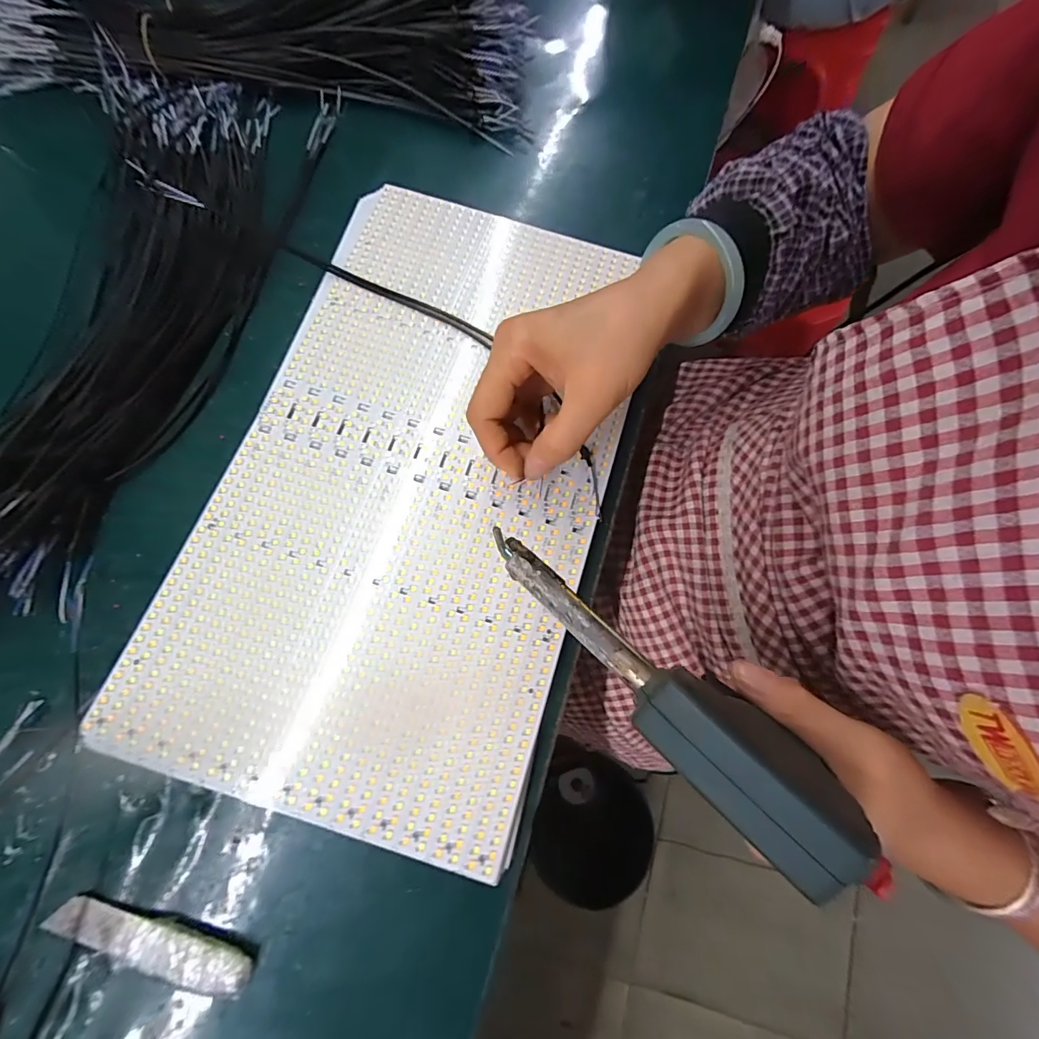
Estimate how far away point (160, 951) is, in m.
0.221
